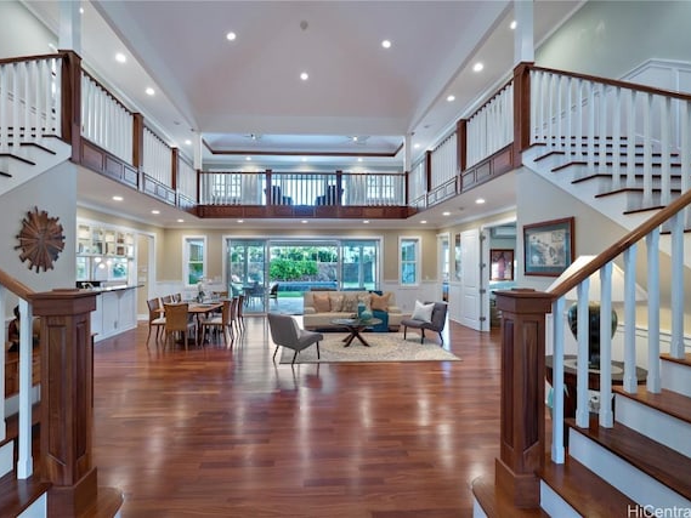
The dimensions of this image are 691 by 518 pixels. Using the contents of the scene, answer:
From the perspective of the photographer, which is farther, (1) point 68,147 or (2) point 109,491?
(1) point 68,147

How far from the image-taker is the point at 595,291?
223 centimetres

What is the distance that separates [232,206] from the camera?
793 cm

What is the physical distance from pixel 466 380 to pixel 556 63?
5111 mm

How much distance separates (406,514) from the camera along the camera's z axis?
2.05 m

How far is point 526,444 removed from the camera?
1684 millimetres

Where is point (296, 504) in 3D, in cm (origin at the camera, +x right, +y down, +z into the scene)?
(-29, 148, 212)

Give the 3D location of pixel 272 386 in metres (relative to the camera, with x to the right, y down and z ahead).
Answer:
(-0.86, 1.50, 4.14)

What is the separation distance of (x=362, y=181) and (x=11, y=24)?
6195mm

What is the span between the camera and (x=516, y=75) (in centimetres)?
388

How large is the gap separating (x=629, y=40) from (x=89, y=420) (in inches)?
262

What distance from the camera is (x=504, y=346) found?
178cm

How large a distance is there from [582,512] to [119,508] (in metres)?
2.18

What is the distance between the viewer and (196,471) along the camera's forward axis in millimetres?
2435

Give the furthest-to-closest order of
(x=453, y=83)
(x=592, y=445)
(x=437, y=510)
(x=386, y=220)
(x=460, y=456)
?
1. (x=386, y=220)
2. (x=453, y=83)
3. (x=460, y=456)
4. (x=437, y=510)
5. (x=592, y=445)

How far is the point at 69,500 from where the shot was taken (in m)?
1.63

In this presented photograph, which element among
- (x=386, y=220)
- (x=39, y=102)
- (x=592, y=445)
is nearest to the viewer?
(x=592, y=445)

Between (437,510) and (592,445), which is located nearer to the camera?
(592,445)

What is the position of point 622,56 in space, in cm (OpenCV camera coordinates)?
(356, -261, 462)

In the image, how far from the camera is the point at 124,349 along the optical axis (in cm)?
587

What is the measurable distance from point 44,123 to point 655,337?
18.6ft

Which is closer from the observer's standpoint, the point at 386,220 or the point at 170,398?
the point at 170,398

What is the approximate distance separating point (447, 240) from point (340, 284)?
323 centimetres
